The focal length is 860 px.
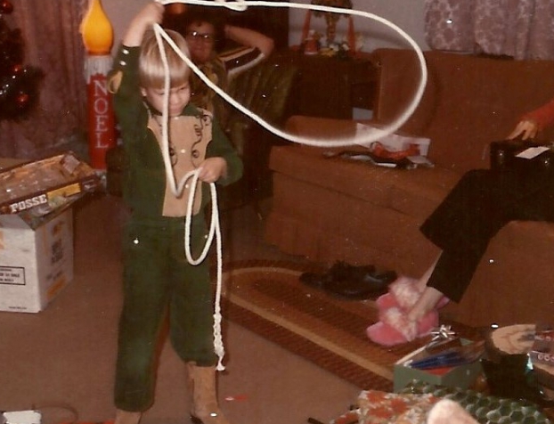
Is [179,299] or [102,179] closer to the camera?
[179,299]

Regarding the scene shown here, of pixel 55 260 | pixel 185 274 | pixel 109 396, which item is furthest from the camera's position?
pixel 55 260

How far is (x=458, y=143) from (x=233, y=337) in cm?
120

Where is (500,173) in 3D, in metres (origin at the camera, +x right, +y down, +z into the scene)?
(0.70, -0.12, 2.73)

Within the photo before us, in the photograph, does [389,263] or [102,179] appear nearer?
[389,263]

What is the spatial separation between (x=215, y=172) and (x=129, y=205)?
24 cm

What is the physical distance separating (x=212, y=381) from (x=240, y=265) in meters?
1.18

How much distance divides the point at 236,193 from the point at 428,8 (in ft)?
4.10

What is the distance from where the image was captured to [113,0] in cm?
449

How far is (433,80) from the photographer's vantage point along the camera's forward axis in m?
3.40

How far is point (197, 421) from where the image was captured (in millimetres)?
2235

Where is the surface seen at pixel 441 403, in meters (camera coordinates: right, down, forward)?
(0.31, 0.36, 1.64)

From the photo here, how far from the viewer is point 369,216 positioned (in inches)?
124

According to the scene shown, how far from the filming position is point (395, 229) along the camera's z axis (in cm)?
306

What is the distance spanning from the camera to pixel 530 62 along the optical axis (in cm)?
313

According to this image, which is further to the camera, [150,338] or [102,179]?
[102,179]

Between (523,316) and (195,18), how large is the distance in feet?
5.20

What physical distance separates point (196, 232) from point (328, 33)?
8.40ft

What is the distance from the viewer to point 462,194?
270cm

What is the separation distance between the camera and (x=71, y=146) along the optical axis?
14.9 ft

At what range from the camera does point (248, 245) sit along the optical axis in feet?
11.8

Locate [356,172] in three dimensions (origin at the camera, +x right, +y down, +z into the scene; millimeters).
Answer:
(291, -145, 3154)

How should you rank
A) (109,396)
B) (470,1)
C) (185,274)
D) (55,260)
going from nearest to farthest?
(185,274) < (109,396) < (55,260) < (470,1)
